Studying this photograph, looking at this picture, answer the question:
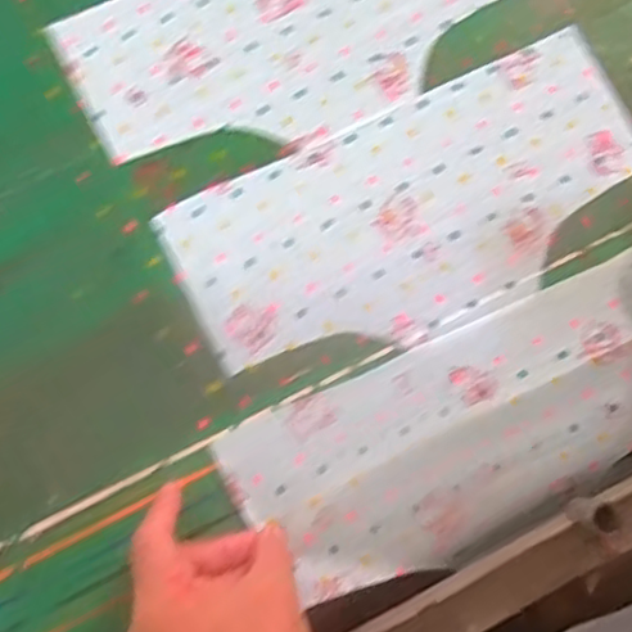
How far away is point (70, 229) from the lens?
0.567 metres

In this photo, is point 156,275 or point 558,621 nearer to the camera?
point 156,275

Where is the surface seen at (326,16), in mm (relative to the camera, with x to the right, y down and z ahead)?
(9, -219, 597)

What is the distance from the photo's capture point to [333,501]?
1.700ft

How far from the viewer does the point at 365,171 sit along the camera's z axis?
56.6cm

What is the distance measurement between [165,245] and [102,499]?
0.558ft

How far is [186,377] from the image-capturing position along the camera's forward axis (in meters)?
0.540

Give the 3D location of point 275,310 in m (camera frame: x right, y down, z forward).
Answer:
(-0.026, -0.004, 0.548)

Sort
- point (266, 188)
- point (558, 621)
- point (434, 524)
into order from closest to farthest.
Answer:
point (434, 524), point (266, 188), point (558, 621)

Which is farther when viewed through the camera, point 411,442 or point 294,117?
point 294,117

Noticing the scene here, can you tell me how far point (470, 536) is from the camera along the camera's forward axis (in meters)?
0.516

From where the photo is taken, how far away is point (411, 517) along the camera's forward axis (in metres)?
0.517

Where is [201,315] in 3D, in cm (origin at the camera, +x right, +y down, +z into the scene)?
(-7.6, 0.0, 55.0)

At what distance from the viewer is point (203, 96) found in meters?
0.588

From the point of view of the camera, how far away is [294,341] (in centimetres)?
54.2

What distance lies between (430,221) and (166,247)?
0.593 ft

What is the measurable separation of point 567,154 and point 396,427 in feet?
0.743

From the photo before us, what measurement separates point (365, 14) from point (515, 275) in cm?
22.2

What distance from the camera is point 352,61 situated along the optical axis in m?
0.585

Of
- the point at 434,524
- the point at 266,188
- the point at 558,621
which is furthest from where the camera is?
the point at 558,621

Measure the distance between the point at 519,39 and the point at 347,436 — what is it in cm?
32.0

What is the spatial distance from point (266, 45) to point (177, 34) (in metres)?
0.065
